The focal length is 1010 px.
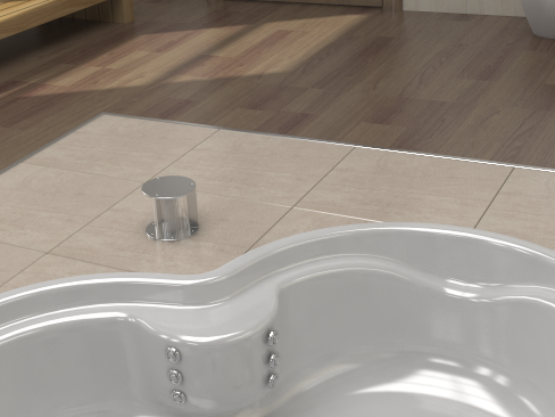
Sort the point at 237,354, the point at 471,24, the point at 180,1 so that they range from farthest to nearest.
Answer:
the point at 180,1, the point at 471,24, the point at 237,354

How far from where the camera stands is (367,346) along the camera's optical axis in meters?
2.81

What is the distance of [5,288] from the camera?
2536mm

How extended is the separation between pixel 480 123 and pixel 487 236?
0.87 m

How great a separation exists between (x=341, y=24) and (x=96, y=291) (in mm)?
2528

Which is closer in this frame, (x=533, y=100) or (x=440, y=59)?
(x=533, y=100)

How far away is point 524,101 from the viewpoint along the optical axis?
3.62 metres

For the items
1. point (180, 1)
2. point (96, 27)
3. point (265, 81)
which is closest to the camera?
point (265, 81)

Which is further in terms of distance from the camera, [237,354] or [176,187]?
[176,187]

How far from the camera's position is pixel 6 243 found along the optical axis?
277 centimetres

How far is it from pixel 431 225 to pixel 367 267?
8.0 inches

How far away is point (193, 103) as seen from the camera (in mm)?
3780

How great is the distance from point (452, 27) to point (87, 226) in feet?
7.56

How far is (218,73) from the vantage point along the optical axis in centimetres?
410

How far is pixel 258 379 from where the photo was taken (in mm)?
2495

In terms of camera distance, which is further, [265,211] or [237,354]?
[265,211]

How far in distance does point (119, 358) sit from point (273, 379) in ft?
1.27

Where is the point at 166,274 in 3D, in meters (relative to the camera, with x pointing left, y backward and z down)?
(0.28, -2.54, 0.16)

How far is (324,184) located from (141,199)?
0.55m

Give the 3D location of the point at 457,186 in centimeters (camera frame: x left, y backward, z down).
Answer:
(-52, -300, -7)

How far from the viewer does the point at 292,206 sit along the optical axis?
2.92 meters

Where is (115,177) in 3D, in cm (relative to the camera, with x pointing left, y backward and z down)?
(51, -317, -10)

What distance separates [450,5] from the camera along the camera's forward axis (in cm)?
476
